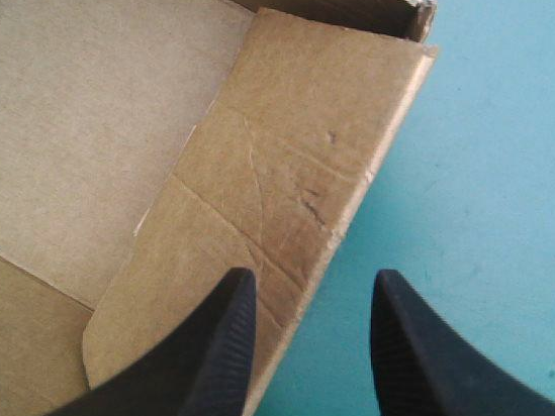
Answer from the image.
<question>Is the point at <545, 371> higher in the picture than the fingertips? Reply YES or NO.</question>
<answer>NO</answer>
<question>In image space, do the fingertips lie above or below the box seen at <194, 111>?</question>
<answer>below</answer>
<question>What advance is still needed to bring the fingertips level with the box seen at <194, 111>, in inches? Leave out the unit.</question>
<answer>6</answer>
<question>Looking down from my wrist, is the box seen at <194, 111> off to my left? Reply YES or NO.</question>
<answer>YES</answer>
